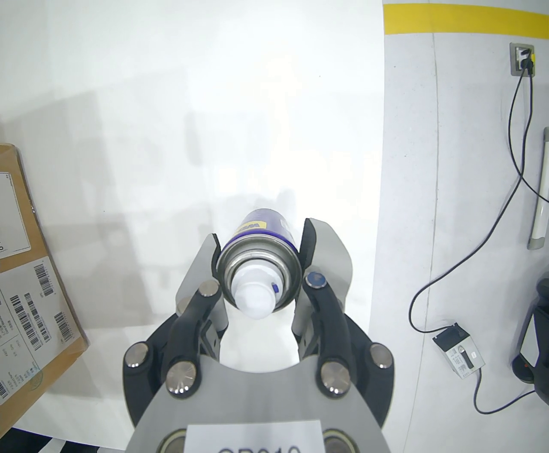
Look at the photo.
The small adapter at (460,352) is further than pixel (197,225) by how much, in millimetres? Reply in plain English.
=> The difference in camera distance, the small adapter at (460,352) minus pixel (197,225), is 596 mm.
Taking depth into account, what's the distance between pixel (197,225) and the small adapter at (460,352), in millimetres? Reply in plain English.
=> Measured point to point, pixel (197,225) and the small adapter at (460,352) are 1157 mm apart.
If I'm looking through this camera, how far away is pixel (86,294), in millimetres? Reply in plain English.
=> The z-distance from the camera to pixel (86,294) is 218 mm.
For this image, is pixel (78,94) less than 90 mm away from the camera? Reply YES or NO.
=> NO
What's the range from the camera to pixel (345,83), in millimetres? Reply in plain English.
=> The distance between the camera and pixel (345,83) comes out to 160 mm.
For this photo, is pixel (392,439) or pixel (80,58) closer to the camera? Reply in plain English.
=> Out of pixel (392,439) and pixel (80,58), closest to the camera is pixel (80,58).
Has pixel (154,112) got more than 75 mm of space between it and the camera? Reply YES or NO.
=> YES
